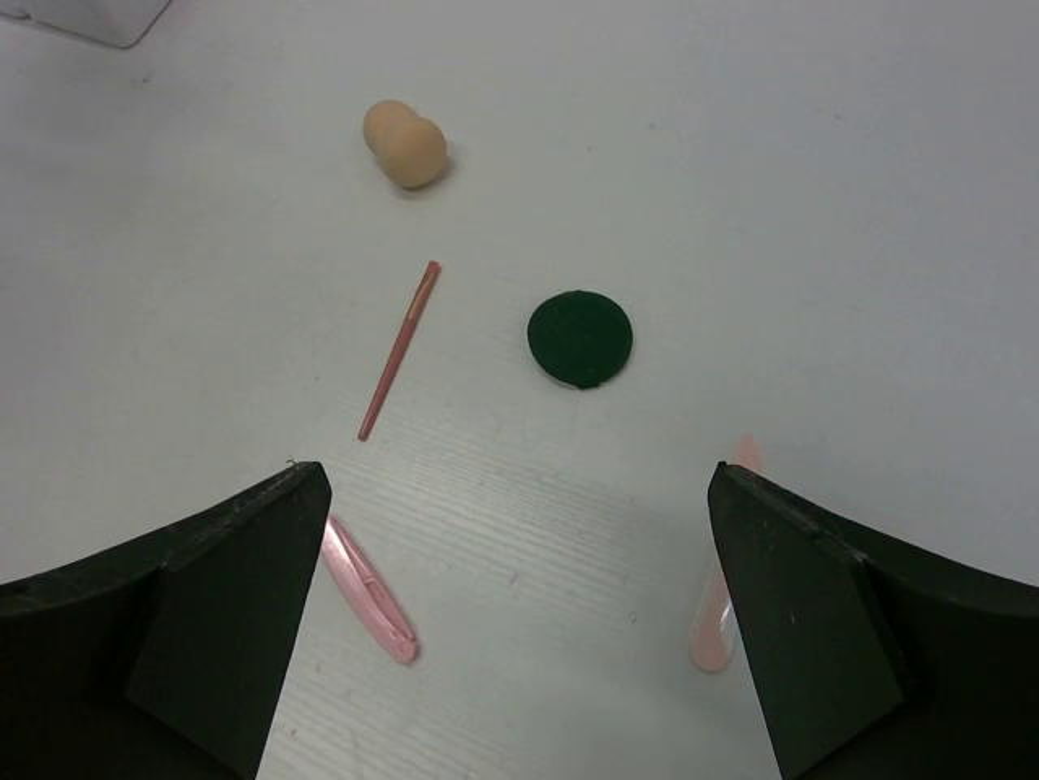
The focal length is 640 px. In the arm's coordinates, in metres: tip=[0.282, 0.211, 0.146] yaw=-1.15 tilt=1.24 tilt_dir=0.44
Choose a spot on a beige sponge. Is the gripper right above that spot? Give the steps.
Beige sponge: at (406, 143)
Where the gripper would land: (545, 558)
Offset right in the picture ≈ -0.067 m
Offset up in the picture ≈ 0.211 m
Picture right, in the arm's axes = (cos(yaw), sin(yaw)) = (cos(-1.15), sin(-1.15)) = (0.408, -0.913)
Picture up, in the arm's axes = (-sin(yaw), cos(yaw)) = (0.913, 0.408)
Move = offset right · picture right + offset up · picture up = -0.067 · (0.408, -0.913) + 0.211 · (0.913, 0.408) = (0.165, 0.147) m
Target = tip + move = (0.282, 0.211) + (0.165, 0.147) = (0.447, 0.358) m
Length of the move = √(0.165² + 0.147²) = 0.221 m
Lined up (within 0.02 m)? 0.221 ≥ 0.02, so no
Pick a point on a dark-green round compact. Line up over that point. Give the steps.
Dark-green round compact: at (580, 338)
Where the gripper would land: (545, 558)
Offset right in the picture ≈ 0.021 m
Offset up in the picture ≈ 0.105 m
Picture right, in the arm's axes = (cos(yaw), sin(yaw)) = (cos(-1.15), sin(-1.15)) = (0.408, -0.913)
Picture up, in the arm's axes = (-sin(yaw), cos(yaw)) = (0.913, 0.408)
Move = offset right · picture right + offset up · picture up = 0.021 · (0.408, -0.913) + 0.105 · (0.913, 0.408) = (0.104, 0.024) m
Target = tip + move = (0.282, 0.211) + (0.104, 0.024) = (0.386, 0.235) m
Length of the move = √(0.104² + 0.024²) = 0.107 m
Already lined up (within 0.02 m)? 0.107 ≥ 0.02, so no
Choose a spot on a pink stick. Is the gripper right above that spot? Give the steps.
Pink stick: at (370, 592)
Where the gripper would land: (545, 558)
Offset right in the picture ≈ -0.077 m
Offset up in the picture ≈ -0.014 m
Picture right, in the arm's axes = (cos(yaw), sin(yaw)) = (cos(-1.15), sin(-1.15)) = (0.408, -0.913)
Picture up, in the arm's axes = (-sin(yaw), cos(yaw)) = (0.913, 0.408)
Move = offset right · picture right + offset up · picture up = -0.077 · (0.408, -0.913) + (-0.014) · (0.913, 0.408) = (-0.044, 0.065) m
Target = tip + move = (0.282, 0.211) + (-0.044, 0.065) = (0.238, 0.276) m
Length of the move = √((-0.044)² + 0.065²) = 0.078 m
Lined up (within 0.02 m)? 0.078 ≥ 0.02, so no
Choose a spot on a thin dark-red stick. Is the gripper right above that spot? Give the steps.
Thin dark-red stick: at (400, 350)
Where the gripper would land: (545, 558)
Offset right in the picture ≈ -0.072 m
Offset up in the picture ≈ 0.104 m
Picture right, in the arm's axes = (cos(yaw), sin(yaw)) = (cos(-1.15), sin(-1.15)) = (0.408, -0.913)
Picture up, in the arm's axes = (-sin(yaw), cos(yaw)) = (0.913, 0.408)
Move = offset right · picture right + offset up · picture up = -0.072 · (0.408, -0.913) + 0.104 · (0.913, 0.408) = (0.066, 0.108) m
Target = tip + move = (0.282, 0.211) + (0.066, 0.108) = (0.348, 0.319) m
Length of the move = √(0.066² + 0.108²) = 0.127 m
Lined up (within 0.02 m)? 0.127 ≥ 0.02, so no
